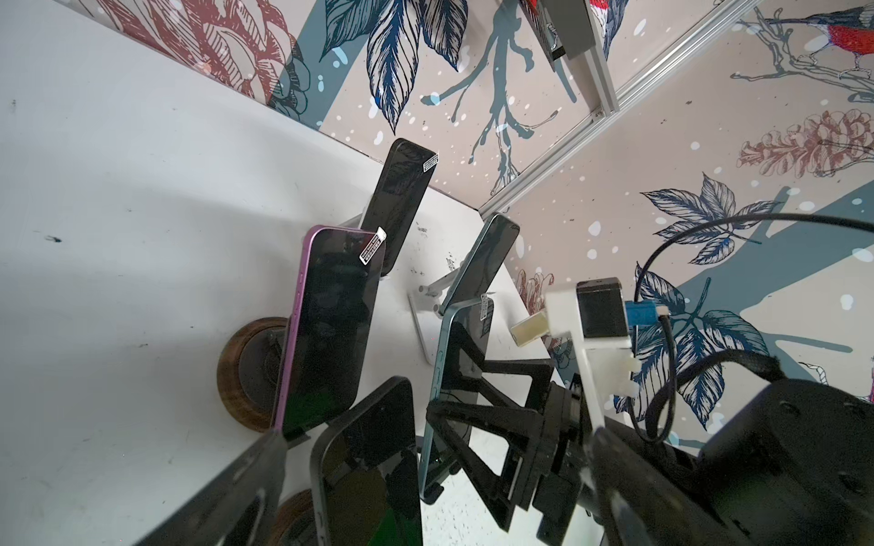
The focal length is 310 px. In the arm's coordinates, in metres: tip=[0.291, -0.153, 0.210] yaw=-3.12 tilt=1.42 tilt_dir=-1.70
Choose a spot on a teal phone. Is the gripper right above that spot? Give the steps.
Teal phone: pixel (465, 326)
Spot straight below the gripper: (313, 499)
Gap right in the image ≈ 0.074 m
Gap up in the image ≈ 0.112 m
Image right, in the arm's axes = (cos(yaw), sin(yaw)) = (cos(-3.12), sin(-3.12)) = (-1.000, -0.022)
Image up, in the arm's axes = (-sin(yaw), cos(yaw)) = (0.022, -1.000)
Move = gap right · image right + gap up · image up = 0.074 · (-1.000, -0.022) + 0.112 · (0.022, -1.000) = (-0.072, -0.114) m
Target = tip + move = (0.291, -0.153) + (-0.072, -0.114) = (0.219, -0.267) m
Length of the move = √((-0.072)² + (-0.114)²) = 0.135 m
Lined up (within 0.02 m)? 0.135 ≥ 0.02, so no
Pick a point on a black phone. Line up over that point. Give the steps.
Black phone: pixel (411, 162)
Spot straight below the gripper: (313, 499)
Gap right in the image ≈ -0.005 m (measured parallel to the ground, though from here the point appears right of the landing spot)
Gap up in the image ≈ 0.253 m
Image right, in the arm's axes = (cos(yaw), sin(yaw)) = (cos(-3.12), sin(-3.12)) = (-1.000, -0.022)
Image up, in the arm's axes = (-sin(yaw), cos(yaw)) = (0.022, -1.000)
Move = gap right · image right + gap up · image up = -0.005 · (-1.000, -0.022) + 0.253 · (0.022, -1.000) = (0.011, -0.253) m
Target = tip + move = (0.291, -0.153) + (0.011, -0.253) = (0.302, -0.406) m
Length of the move = √(0.011² + (-0.253)²) = 0.253 m
Lined up before the move (within 0.02 m)? 0.253 ≥ 0.02, so no
